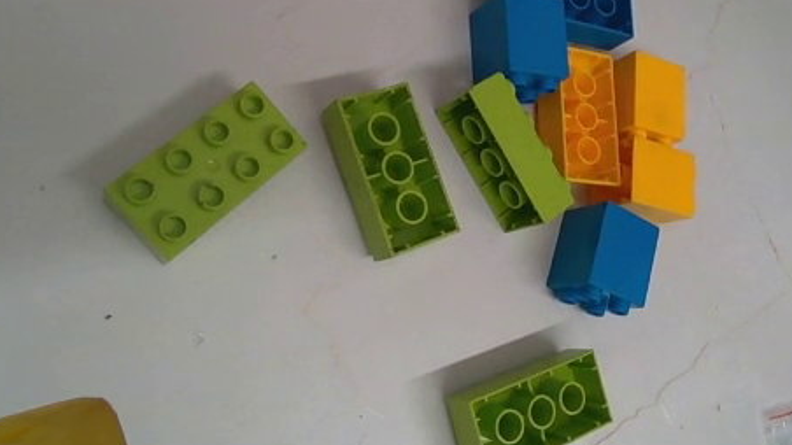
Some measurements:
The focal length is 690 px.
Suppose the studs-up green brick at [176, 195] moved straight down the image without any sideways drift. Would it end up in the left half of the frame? yes
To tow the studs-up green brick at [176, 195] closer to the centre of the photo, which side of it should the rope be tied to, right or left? right
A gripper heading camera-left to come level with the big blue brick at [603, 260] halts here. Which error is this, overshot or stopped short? overshot
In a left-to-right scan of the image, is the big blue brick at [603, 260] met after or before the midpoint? after
